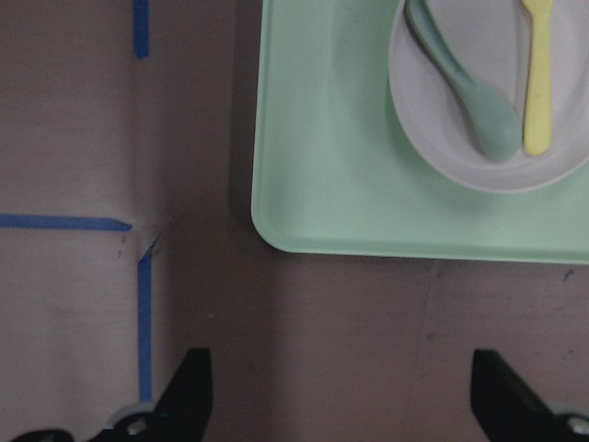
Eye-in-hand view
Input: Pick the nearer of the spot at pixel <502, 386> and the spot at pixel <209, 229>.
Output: spot at pixel <502, 386>
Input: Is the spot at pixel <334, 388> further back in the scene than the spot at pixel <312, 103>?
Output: yes
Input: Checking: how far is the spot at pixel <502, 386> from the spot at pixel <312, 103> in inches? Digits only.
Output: 10.5
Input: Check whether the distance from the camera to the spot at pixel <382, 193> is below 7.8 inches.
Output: no
